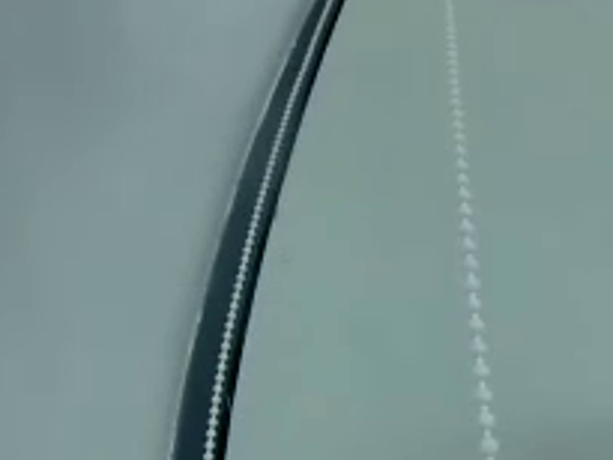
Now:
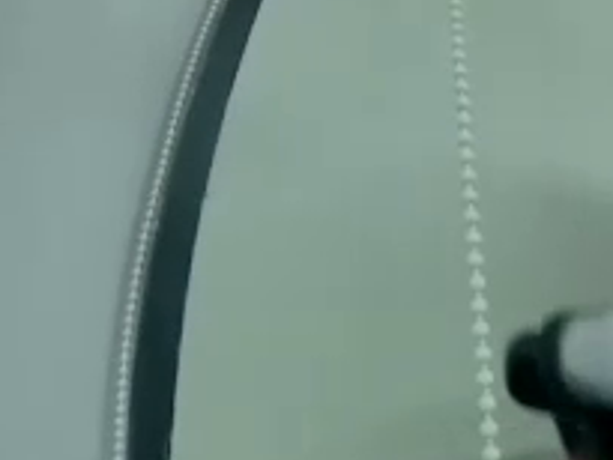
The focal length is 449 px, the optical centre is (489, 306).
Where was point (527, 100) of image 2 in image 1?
[543, 324]
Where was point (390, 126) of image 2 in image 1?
[401, 377]
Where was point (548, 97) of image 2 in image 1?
[565, 316]
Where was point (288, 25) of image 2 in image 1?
[292, 261]
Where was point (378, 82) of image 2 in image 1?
[387, 325]
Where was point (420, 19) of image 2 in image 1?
[428, 243]
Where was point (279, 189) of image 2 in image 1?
[291, 455]
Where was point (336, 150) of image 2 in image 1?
[347, 409]
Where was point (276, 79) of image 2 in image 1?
[282, 328]
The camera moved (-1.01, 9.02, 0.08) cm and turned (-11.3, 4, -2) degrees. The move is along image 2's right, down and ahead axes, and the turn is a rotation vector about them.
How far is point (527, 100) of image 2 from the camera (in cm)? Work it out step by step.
Match in image 1: (543, 324)
Lens distortion: too large to triangulate
Depth by eye ≈ 27.3 cm
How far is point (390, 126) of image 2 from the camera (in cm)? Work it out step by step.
Match in image 1: (401, 377)
Lens distortion: too large to triangulate
Depth by eye ≈ 24.0 cm
